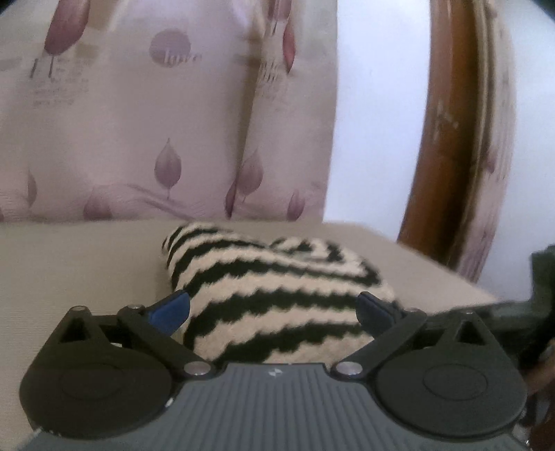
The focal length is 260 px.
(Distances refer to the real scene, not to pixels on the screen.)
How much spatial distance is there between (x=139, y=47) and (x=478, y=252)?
62.75 inches

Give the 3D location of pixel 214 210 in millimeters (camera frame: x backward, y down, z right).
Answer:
(-513, -49, -117)

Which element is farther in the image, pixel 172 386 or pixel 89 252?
pixel 89 252

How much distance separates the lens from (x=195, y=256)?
21.3 centimetres

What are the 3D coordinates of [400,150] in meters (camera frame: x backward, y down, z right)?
(-0.727, -0.270, 0.407)

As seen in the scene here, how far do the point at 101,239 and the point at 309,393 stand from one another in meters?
0.382

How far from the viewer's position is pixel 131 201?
419mm

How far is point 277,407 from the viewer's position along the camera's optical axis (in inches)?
1.90

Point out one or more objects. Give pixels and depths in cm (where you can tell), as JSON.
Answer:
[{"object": "bare white wall", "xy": [375, 115], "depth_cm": 62.8}, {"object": "pale pink curtain", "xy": [146, 132], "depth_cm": 38.5}, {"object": "striped knit garment", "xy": [278, 298]}]

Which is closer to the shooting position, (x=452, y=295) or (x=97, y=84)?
(x=97, y=84)

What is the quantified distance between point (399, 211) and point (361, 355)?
878 mm

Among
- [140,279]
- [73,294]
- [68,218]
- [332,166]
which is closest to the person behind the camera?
[73,294]

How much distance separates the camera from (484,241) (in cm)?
106.1

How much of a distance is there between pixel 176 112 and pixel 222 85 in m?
0.098

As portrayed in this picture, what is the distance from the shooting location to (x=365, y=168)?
2.239ft

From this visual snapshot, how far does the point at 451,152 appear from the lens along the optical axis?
88.0 cm

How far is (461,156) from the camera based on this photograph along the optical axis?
93.1 centimetres

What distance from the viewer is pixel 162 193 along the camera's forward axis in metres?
0.448
